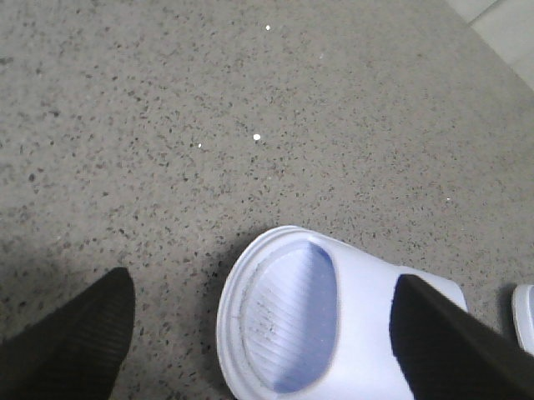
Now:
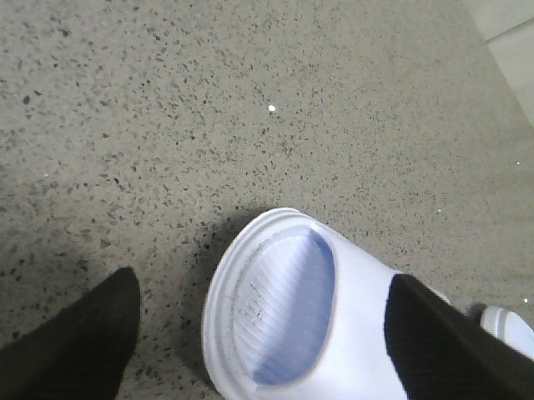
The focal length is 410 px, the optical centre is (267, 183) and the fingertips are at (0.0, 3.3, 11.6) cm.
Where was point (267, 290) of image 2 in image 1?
[276, 305]
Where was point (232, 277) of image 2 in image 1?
[236, 299]
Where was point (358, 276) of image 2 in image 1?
[361, 279]
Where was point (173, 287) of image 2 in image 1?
[189, 316]
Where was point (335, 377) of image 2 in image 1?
[350, 377]
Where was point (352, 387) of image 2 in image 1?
[367, 384]
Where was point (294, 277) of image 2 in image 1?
[302, 288]
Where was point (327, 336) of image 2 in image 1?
[336, 339]
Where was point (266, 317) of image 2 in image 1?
[280, 331]
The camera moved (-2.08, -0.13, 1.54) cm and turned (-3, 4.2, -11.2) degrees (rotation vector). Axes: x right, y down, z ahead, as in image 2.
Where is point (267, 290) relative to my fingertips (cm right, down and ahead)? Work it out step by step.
Same point in image 1: (276, 305)
Lens distortion: small
Corrected for the turn = (276, 305) rotated by (3, -4.2, 11.2) degrees = (225, 279)
Parallax in x = 225 − 267 = -42 px
Pixels from centre = 225 − 267 = -42 px
Depth = (focal length × move right − pixels from centre × move ahead) / parallax = (410 × (-2.08) − (-42) × 1.54) / (-42) = (-852.8 − (-64.68)) / (-42) = -788.12 / (-42) = 18.8 cm
Right of the camera = (x − centre x) × depth / focal length = (267 − 267) × 18.8 / 410 = 0.0 cm
Down from the camera = (y − centre y) × depth / focal length = (290 − 183) × 18.8 / 410 = 4.9 cm
Offset = (right, down, depth) − fingertips = (0.0, 4.9, 18.8) − (0.0, 3.3, 11.6) = (0.0, 1.6, 7.2) cm
If I closed now, would that point be between the fingertips? no
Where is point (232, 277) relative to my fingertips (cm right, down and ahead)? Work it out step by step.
Same point in image 1: (236, 299)
Lens distortion: small
Corrected for the turn = (236, 299) rotated by (3, -4.2, 11.2) degrees = (186, 266)
Parallax in x = 186 − 232 = -46 px
Pixels from centre = 186 − 267 = -81 px
Depth = (focal length × move right − pixels from centre × move ahead) / parallax = (410 × (-2.08) − (-81) × 1.54) / (-46) = (-852.8 − (-124.74)) / (-46) = -728.06 / (-46) = 15.8 cm
Right of the camera = (x − centre x) × depth / focal length = (232 − 267) × 15.8 / 410 = -1.3 cm
Down from the camera = (y − centre y) × depth / focal length = (277 − 183) × 15.8 / 410 = 3.6 cm
Offset = (right, down, depth) − fingertips = (-1.3, 3.6, 15.8) − (0.0, 3.3, 11.6) = (-1.3, 0.3, 4.2) cm
If I closed now, would that point be between the fingertips? no
